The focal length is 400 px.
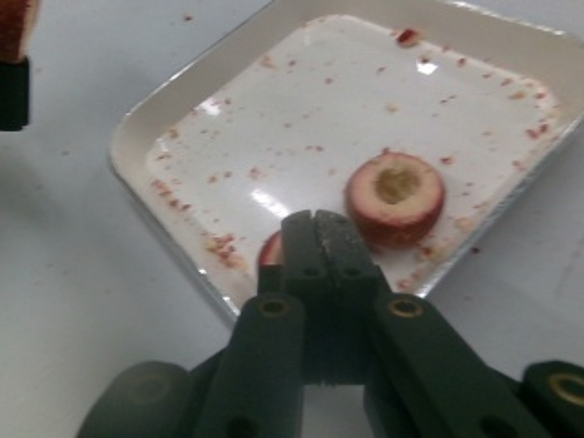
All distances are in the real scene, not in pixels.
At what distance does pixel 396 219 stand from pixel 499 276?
1.43 inches

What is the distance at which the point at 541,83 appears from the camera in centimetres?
15.1

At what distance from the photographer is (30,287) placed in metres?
0.164

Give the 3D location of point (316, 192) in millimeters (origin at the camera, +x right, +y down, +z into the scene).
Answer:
(9, -10, 151)

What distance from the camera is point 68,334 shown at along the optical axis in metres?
0.147

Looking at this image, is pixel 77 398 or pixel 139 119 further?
pixel 139 119

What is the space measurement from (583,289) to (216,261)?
0.377 ft

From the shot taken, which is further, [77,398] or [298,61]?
[298,61]

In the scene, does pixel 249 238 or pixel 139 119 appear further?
pixel 139 119

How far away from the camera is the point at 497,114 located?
0.490ft

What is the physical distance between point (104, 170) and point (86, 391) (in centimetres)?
10.4

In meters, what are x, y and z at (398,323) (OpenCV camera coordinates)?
(0.017, 0.017, 0.065)

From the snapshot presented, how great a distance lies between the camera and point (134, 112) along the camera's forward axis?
0.181 meters

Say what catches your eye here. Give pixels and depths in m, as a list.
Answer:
- tray floor (331,101): 0.174 m

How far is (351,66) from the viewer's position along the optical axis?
0.183 meters

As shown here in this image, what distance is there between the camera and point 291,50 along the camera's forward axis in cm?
20.2

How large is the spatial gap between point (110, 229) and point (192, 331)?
6.6 cm

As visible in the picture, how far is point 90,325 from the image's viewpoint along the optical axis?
147mm
